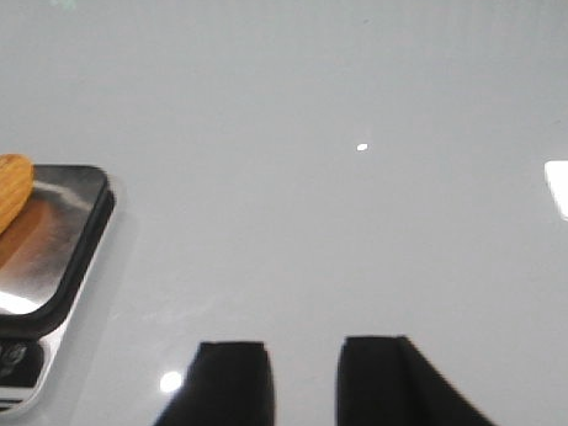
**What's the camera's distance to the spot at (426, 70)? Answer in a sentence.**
The distance from the camera to the spot at (426, 70) is 60.7 cm.

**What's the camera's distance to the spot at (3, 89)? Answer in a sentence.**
The distance from the camera to the spot at (3, 89) is 62.3 cm.

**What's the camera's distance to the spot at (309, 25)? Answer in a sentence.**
The distance from the camera to the spot at (309, 25) is 69.6 cm.

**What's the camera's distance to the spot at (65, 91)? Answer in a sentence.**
The distance from the camera to the spot at (65, 91) is 61.4 cm.

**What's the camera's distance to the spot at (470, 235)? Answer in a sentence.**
The distance from the camera to the spot at (470, 235) is 43.3 cm.

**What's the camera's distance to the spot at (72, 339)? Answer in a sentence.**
The distance from the camera to the spot at (72, 339) is 38.1 cm.

